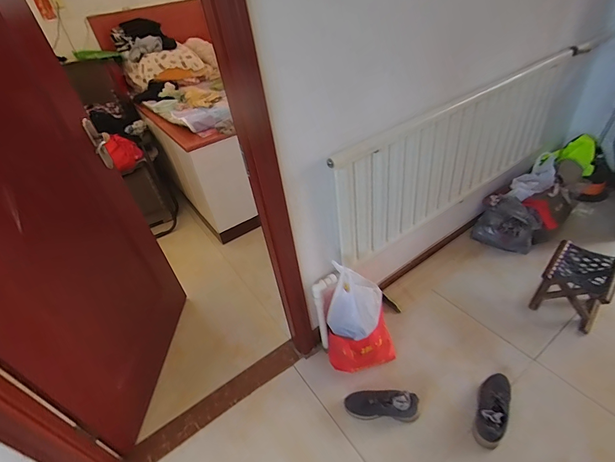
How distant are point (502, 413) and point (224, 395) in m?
1.120

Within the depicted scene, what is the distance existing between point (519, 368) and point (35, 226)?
189.6cm

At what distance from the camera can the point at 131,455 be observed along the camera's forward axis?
1285 millimetres

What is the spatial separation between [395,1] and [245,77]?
78.0 centimetres

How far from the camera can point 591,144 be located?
2188 millimetres

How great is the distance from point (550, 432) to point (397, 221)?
0.970m

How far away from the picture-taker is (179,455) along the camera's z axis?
1256 millimetres

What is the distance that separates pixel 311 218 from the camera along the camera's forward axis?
4.085ft

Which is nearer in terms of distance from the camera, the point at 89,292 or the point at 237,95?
the point at 237,95

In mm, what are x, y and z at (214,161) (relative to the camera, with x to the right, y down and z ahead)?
(-566, -425, 1990)

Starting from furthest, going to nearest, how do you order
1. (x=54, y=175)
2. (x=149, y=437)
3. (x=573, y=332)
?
(x=573, y=332), (x=149, y=437), (x=54, y=175)

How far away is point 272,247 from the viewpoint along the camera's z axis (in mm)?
1161

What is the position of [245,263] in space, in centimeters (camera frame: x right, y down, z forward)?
(-40.9, 21.3, 215.4)

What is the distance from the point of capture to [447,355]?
152.3 centimetres

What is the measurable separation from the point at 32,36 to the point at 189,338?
1.389 metres

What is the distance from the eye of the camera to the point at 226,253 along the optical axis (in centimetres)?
225.9

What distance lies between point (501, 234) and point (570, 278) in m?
0.472

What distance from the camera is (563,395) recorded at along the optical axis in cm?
129.5

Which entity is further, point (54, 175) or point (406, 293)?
point (406, 293)

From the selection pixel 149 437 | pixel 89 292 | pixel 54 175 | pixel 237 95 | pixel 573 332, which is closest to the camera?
pixel 237 95

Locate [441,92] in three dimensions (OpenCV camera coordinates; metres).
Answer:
(0.481, -0.499, 1.174)

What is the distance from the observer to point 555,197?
6.908ft

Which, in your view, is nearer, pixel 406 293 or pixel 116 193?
pixel 116 193
